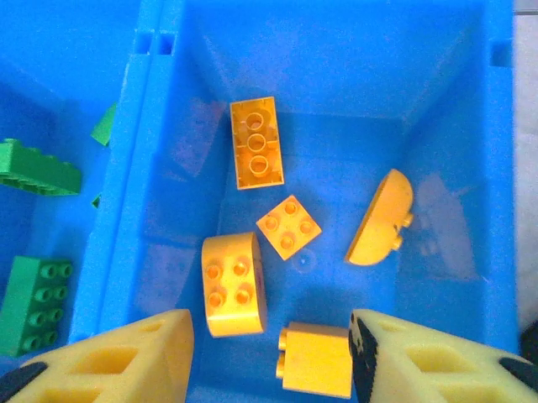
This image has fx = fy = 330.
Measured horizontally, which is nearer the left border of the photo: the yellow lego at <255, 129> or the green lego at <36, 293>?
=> The green lego
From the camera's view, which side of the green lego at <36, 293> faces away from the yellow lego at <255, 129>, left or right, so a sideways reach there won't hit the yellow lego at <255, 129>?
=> Left
